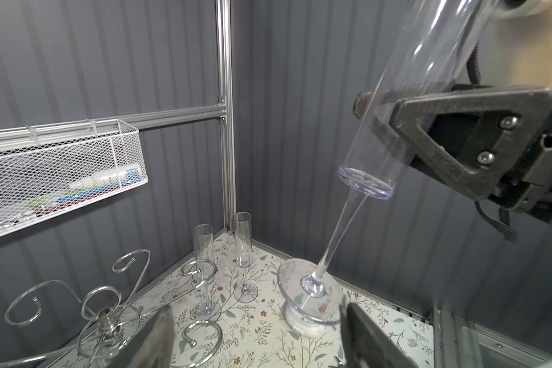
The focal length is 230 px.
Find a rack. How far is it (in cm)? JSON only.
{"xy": [2, 184], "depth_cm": 34.7}
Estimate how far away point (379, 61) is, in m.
0.54
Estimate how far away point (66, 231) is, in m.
0.51
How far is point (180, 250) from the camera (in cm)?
82.3
